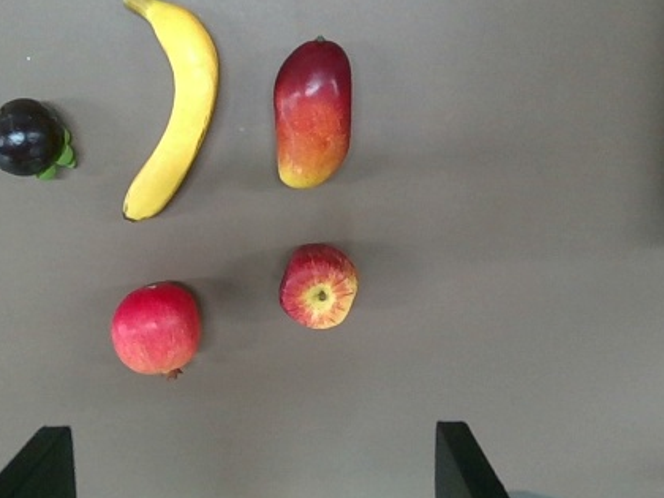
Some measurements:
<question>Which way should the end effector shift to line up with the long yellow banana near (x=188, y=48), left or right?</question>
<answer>left</answer>
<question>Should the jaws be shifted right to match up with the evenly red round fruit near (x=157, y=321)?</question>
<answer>no</answer>
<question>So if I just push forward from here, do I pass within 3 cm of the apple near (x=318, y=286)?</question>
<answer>no</answer>
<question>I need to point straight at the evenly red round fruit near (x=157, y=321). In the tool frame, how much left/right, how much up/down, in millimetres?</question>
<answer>left 108 mm, down 66 mm</answer>
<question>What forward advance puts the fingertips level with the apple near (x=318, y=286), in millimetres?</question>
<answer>350 mm</answer>
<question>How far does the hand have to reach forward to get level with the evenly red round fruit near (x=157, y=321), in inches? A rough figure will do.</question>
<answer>14 in</answer>
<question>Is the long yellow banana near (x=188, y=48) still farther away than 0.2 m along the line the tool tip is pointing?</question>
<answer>yes</answer>
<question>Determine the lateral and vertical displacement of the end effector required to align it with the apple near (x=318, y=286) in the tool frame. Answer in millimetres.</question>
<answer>right 27 mm, down 36 mm</answer>
